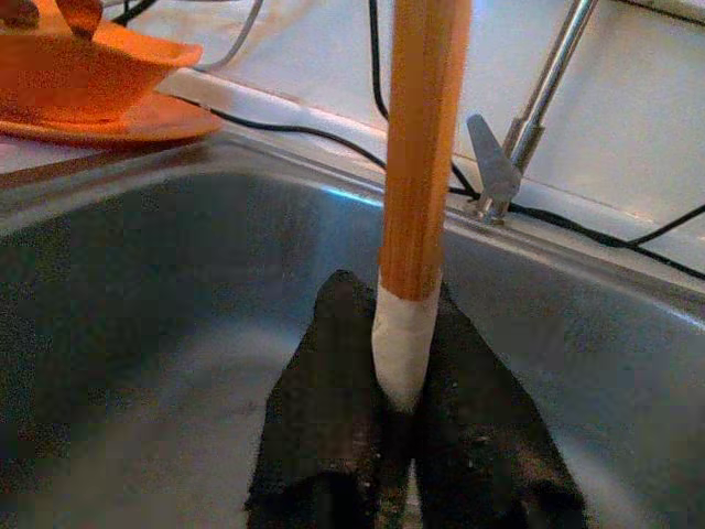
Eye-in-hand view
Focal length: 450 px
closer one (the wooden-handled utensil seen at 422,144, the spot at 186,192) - The wooden-handled utensil seen at 422,144
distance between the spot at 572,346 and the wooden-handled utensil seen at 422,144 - 36.6 centimeters
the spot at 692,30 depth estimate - 35.9 centimeters
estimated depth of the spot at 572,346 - 36.5 centimeters
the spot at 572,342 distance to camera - 36.4 centimeters
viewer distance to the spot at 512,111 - 40.7 centimeters
